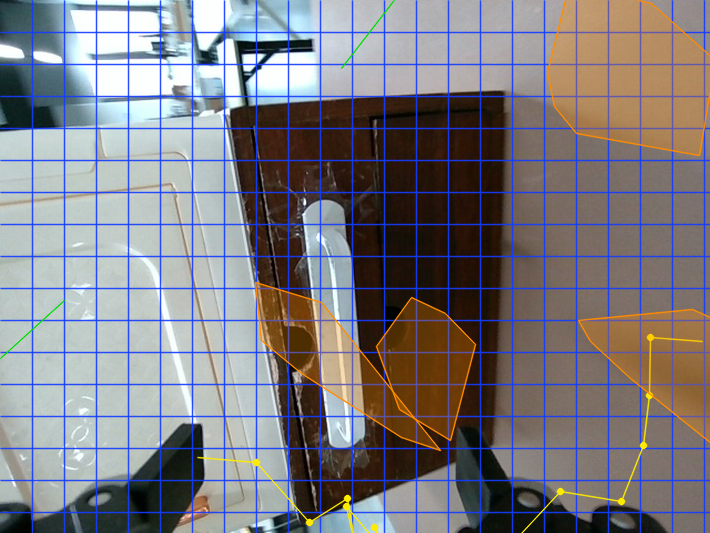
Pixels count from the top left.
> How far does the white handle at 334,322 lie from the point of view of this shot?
It's about 32 centimeters away.
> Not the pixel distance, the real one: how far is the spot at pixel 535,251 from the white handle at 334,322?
Best guess: 17 centimeters.
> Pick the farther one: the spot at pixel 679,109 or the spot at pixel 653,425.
The spot at pixel 653,425 sits farther back.
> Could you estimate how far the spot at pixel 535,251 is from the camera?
Its depth is about 34 centimeters.
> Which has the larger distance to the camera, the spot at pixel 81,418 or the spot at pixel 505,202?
The spot at pixel 505,202, by depth.
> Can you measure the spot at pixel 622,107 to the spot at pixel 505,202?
I'd say 12 centimeters.
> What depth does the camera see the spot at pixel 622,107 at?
24 centimeters.
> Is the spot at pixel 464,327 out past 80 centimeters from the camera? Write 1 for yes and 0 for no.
0
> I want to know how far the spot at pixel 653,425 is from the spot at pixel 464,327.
Approximately 16 centimeters.
